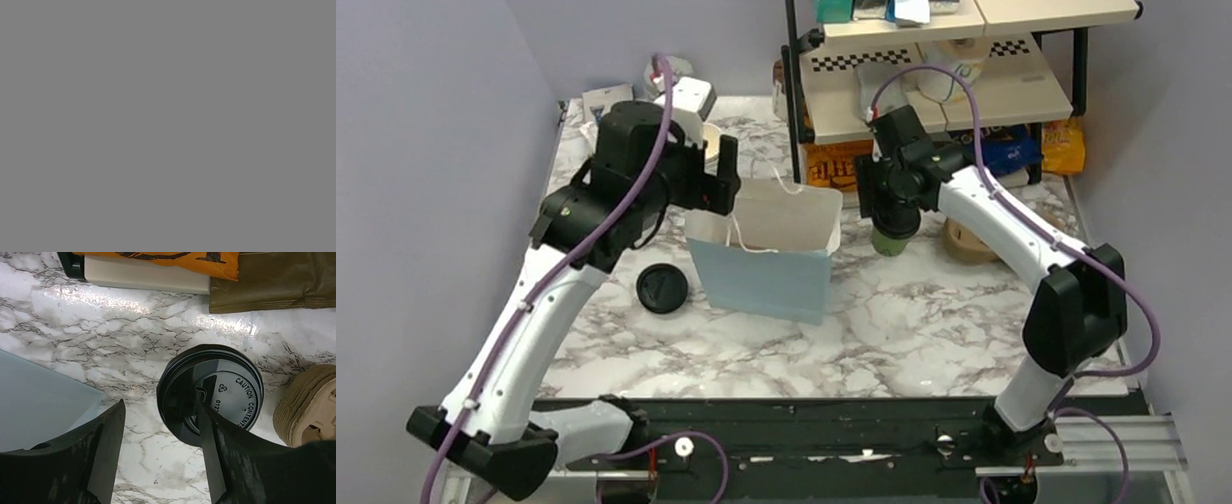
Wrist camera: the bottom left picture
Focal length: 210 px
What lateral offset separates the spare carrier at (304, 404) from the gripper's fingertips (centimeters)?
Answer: 14.2 centimeters right
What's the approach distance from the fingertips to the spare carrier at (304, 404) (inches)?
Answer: approx. 1.2 inches
